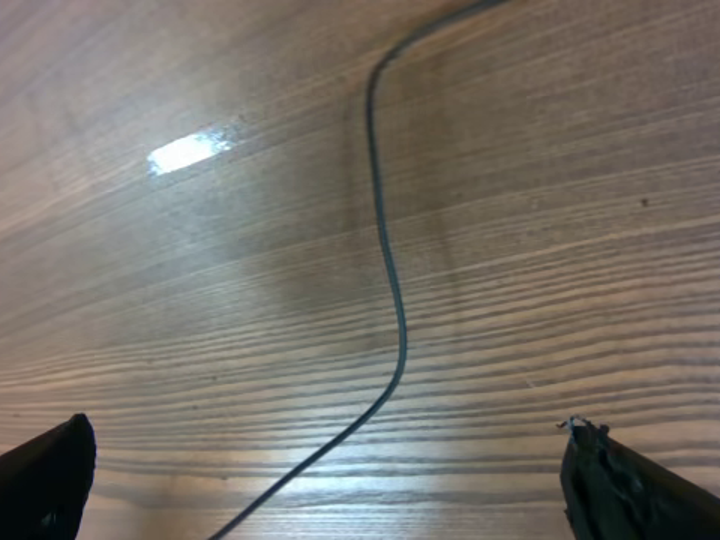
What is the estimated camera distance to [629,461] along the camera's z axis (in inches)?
3.11

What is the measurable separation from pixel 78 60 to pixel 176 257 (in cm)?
17.0

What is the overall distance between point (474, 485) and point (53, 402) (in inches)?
14.92

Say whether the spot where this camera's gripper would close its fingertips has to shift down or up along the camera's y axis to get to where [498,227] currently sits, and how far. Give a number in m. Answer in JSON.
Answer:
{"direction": "up", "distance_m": 0.058}

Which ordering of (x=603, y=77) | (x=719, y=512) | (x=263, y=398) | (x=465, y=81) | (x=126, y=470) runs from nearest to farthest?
(x=719, y=512)
(x=603, y=77)
(x=465, y=81)
(x=263, y=398)
(x=126, y=470)

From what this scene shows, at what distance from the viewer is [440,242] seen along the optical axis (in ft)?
0.932

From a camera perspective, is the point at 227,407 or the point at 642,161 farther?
the point at 227,407

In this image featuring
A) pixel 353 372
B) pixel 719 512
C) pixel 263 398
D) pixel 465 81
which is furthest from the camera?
pixel 263 398

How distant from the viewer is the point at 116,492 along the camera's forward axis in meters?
0.424

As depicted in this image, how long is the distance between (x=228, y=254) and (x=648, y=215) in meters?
0.251

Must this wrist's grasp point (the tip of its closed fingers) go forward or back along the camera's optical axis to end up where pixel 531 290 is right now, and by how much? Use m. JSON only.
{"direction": "forward", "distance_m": 0.177}

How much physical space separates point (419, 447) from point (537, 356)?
9.6 centimetres

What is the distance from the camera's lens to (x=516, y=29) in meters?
0.252

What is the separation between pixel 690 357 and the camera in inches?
9.90

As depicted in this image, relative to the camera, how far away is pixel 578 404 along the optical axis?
27.4 cm

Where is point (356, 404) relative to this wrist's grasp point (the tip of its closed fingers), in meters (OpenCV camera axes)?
(0.003, 0.054, 0.227)

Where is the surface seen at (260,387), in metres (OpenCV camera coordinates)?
(-0.072, 0.085, 0.347)

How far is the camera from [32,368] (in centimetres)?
43.7

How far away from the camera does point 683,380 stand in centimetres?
25.4

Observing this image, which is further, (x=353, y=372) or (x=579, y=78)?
(x=353, y=372)

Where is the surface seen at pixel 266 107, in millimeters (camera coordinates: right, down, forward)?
(-60, -104, 307)

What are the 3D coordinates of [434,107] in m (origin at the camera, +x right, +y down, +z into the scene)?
(0.041, -0.090, 0.272)

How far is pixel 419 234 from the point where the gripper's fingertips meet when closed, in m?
0.205

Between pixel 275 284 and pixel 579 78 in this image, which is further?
pixel 275 284

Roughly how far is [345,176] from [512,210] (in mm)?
98

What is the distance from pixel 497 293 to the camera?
27.8cm

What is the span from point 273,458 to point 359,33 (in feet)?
0.956
